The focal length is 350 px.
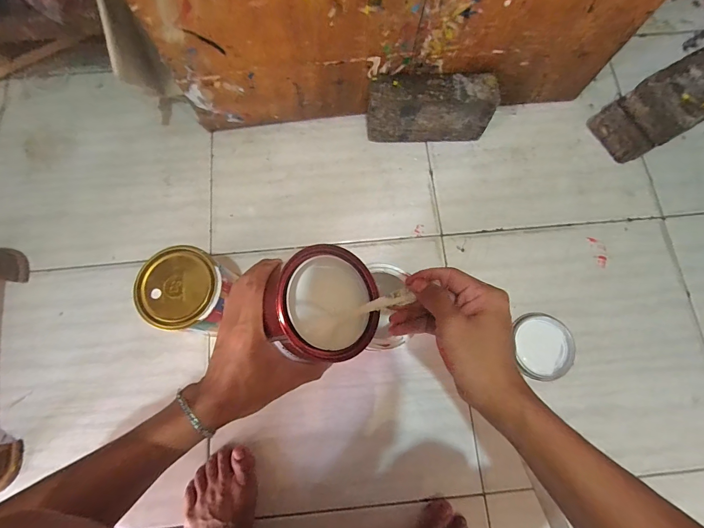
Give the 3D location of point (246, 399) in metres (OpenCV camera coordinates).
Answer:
(-0.097, 0.124, 0.325)

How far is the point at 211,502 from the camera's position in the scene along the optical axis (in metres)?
0.48

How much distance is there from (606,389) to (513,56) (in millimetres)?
554

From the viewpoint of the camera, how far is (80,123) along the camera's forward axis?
2.235ft

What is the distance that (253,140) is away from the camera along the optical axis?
2.214 ft

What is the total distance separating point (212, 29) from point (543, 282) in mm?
636

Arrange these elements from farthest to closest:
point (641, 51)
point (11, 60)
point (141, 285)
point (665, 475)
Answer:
point (641, 51) → point (11, 60) → point (665, 475) → point (141, 285)

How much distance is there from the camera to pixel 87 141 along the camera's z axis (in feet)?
2.20

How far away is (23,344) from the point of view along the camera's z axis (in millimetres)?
554

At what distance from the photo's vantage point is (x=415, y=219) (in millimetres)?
624

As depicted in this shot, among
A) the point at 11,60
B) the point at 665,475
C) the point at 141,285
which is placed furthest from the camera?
the point at 11,60

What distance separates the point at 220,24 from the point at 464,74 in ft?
1.23

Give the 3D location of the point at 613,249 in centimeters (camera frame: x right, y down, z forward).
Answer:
(44.6, -2.4, 60.3)

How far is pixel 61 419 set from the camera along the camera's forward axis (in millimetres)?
527

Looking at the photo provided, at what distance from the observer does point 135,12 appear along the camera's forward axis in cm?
42.6

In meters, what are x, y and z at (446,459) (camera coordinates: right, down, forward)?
(0.142, 0.294, 0.529)

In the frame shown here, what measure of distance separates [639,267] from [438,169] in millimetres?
374

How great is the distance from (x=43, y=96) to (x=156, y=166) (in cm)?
27.2

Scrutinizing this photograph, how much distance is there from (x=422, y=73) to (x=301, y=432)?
610mm

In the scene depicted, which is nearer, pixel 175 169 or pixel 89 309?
pixel 89 309

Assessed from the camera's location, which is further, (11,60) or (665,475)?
(11,60)

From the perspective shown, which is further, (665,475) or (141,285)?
(665,475)

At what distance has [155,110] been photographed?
2.226 ft
